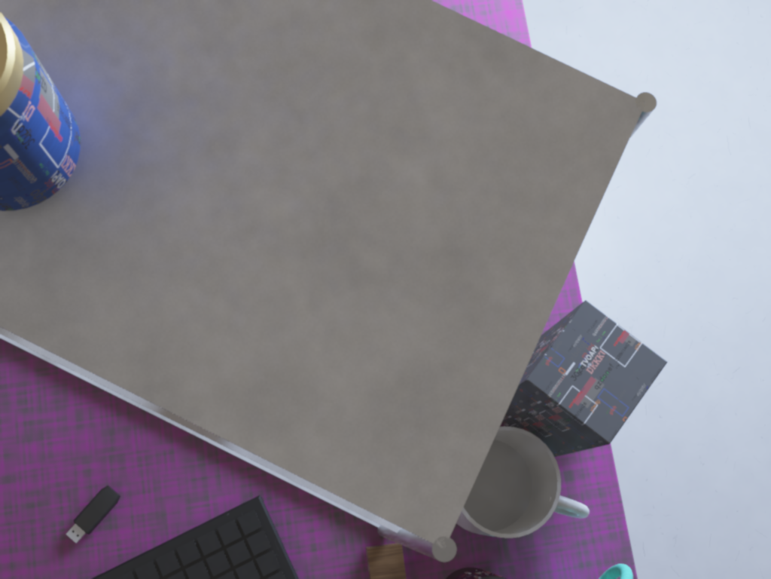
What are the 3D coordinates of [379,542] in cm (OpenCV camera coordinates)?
(-0.6, 22.4, 84.5)

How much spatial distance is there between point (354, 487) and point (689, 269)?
1.415 meters

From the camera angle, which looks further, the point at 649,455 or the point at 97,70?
the point at 649,455

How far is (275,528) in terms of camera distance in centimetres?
83.1

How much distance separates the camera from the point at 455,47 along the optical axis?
48.9 cm

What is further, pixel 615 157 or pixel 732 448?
pixel 732 448

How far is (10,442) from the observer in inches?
33.19

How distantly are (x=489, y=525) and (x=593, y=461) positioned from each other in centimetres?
11.4

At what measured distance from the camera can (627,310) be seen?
1.702m

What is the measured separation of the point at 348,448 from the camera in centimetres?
44.0

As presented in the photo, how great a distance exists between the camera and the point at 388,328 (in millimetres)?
454

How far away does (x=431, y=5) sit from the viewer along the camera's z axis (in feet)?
1.621

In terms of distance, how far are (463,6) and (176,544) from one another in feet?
1.932

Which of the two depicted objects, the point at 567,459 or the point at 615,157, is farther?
the point at 567,459

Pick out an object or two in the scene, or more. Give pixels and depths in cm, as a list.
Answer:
- mug (516, 488): 85.9 cm

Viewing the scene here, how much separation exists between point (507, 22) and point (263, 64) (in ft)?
1.788

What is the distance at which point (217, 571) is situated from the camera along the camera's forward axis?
81.4cm

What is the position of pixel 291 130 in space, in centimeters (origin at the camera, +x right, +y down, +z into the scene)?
(-4.7, -7.9, 47.3)
